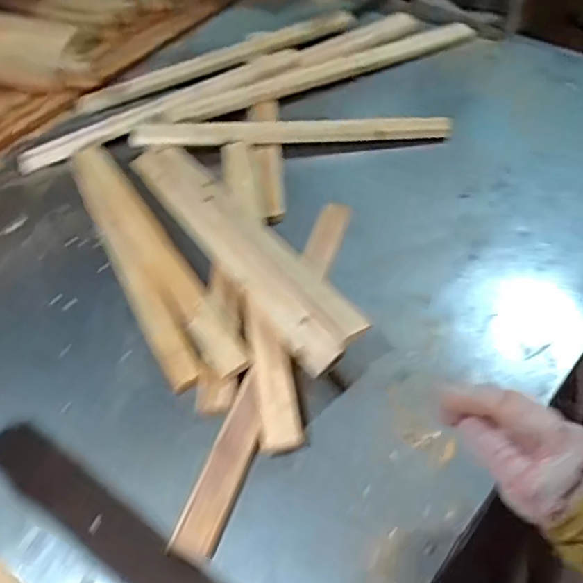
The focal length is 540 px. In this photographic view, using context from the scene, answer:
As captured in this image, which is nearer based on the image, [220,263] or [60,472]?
[60,472]

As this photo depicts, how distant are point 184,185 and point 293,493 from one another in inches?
18.80

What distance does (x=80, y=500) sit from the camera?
1.865 ft

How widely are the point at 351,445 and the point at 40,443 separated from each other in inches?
13.47

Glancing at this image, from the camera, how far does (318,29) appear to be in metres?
1.074

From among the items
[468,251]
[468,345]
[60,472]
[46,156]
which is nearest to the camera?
[60,472]

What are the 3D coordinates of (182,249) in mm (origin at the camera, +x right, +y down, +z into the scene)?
(-148, -57, 742)

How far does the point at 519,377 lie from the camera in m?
0.616

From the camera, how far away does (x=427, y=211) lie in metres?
0.783

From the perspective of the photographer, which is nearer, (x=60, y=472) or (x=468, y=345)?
(x=60, y=472)

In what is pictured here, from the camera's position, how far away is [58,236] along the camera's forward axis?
0.815m

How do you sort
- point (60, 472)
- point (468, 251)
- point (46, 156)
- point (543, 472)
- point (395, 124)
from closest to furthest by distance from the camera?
1. point (543, 472)
2. point (60, 472)
3. point (468, 251)
4. point (395, 124)
5. point (46, 156)

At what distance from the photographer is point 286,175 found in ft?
2.828

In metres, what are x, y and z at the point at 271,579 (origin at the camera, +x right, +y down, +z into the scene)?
(-0.019, 0.273, 0.516)

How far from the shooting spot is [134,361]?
69.5 cm

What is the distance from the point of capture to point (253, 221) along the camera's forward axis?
74.3 centimetres

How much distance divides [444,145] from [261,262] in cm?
40.0

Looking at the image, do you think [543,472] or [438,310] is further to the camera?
[438,310]

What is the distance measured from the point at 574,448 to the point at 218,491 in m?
0.336

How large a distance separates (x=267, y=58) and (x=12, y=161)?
532mm

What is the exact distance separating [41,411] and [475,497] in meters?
0.528

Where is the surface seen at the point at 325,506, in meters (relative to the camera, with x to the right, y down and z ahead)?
(0.035, 0.218, 0.552)

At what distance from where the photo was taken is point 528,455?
389mm
